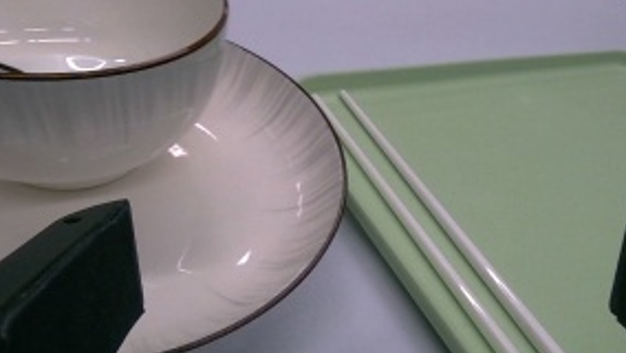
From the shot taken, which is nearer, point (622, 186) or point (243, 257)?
point (243, 257)

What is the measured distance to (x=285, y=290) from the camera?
0.139 meters

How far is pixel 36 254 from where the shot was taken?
0.222 feet

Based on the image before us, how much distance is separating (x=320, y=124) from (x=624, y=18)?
1.631 ft

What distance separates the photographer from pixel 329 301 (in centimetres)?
18.0

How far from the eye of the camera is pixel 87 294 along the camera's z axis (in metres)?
0.071

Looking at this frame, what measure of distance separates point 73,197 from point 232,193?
60mm

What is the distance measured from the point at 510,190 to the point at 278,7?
8.21 inches

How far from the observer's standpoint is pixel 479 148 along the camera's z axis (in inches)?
10.84

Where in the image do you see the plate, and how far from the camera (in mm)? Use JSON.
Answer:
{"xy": [236, 243], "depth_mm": 182}

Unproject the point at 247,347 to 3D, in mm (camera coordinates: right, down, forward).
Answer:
(-22, 58, 159)

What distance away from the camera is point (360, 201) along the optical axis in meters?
0.214

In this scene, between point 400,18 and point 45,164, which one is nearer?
point 45,164

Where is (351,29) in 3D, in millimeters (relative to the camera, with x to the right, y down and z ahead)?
(28, -106, 354)

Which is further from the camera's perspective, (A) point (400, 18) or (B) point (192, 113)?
(A) point (400, 18)

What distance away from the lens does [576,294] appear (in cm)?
20.8

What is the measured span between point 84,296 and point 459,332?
13.6cm

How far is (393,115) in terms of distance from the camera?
281 millimetres
